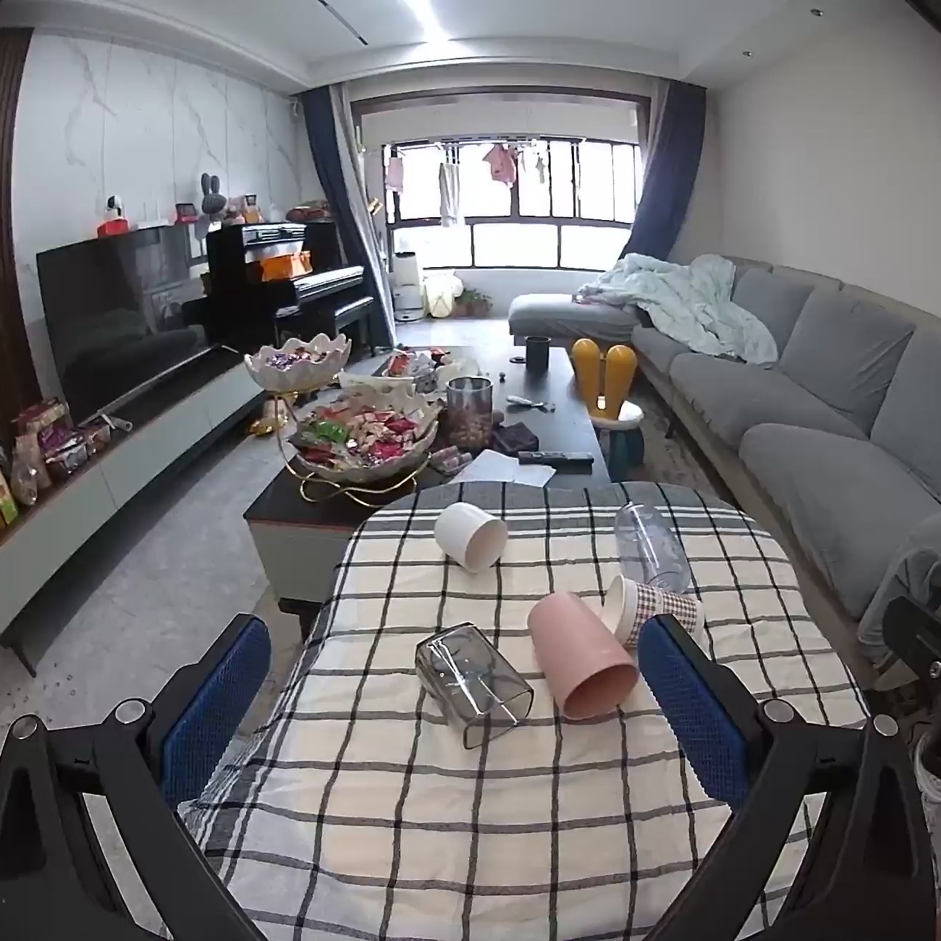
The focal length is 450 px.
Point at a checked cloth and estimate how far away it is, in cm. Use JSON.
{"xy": [356, 818], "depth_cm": 26.8}
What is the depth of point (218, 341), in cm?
220.7
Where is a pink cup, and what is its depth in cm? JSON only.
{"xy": [589, 671], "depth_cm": 31.2}
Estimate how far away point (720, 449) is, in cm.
130.9
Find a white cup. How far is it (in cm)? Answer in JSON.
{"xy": [468, 534], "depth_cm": 47.7}
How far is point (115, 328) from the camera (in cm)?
137.9
